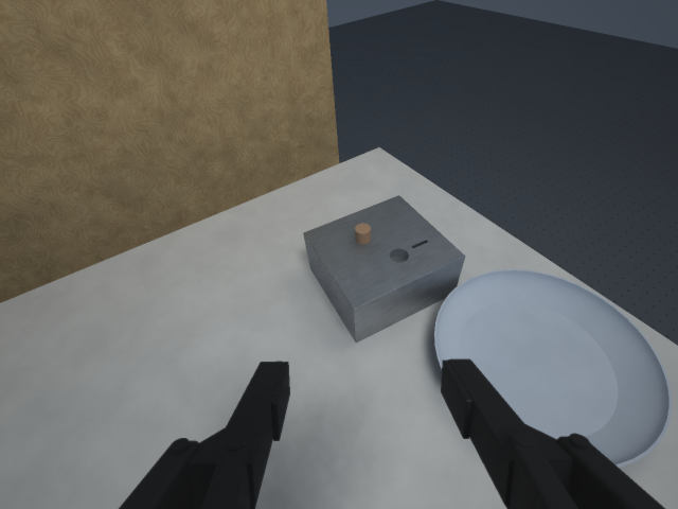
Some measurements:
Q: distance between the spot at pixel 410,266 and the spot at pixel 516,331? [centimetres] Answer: 16.1
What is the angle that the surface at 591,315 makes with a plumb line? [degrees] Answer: 52
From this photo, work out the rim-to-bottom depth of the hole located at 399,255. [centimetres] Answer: 1.3
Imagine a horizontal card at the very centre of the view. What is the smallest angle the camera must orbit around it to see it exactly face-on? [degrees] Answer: 43
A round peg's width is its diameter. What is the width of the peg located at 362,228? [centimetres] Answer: 2.0
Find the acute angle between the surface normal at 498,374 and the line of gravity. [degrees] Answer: 0
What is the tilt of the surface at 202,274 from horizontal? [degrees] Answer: 0
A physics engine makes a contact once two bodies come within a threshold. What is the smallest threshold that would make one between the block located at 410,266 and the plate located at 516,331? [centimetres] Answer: 0.7
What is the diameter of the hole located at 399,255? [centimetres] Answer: 2.4
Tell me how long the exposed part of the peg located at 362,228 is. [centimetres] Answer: 1.9
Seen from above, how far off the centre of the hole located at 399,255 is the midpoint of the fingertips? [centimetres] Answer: 24.5
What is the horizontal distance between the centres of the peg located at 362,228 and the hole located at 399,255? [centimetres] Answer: 5.5
